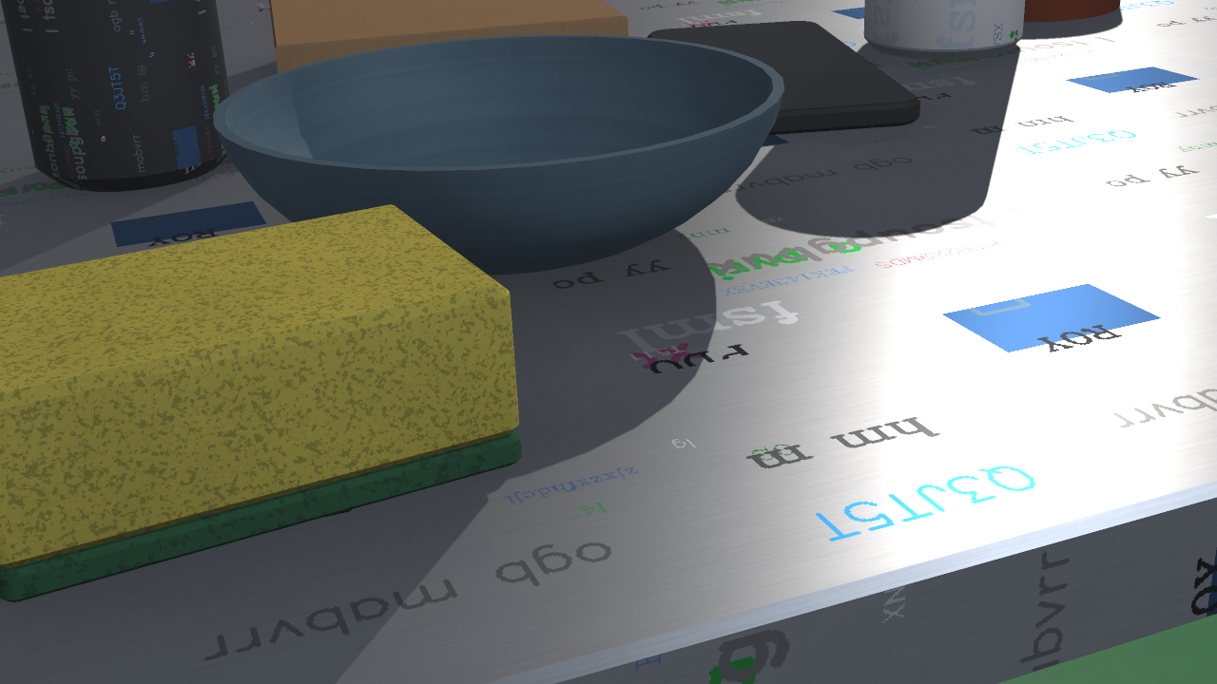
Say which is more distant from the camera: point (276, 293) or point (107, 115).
point (107, 115)

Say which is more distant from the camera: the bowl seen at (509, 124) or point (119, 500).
the bowl seen at (509, 124)

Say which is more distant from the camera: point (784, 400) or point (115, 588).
point (784, 400)

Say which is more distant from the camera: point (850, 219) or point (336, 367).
point (850, 219)

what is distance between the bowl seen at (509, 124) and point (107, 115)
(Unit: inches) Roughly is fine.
5 in

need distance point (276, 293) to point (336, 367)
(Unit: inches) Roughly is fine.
1 in

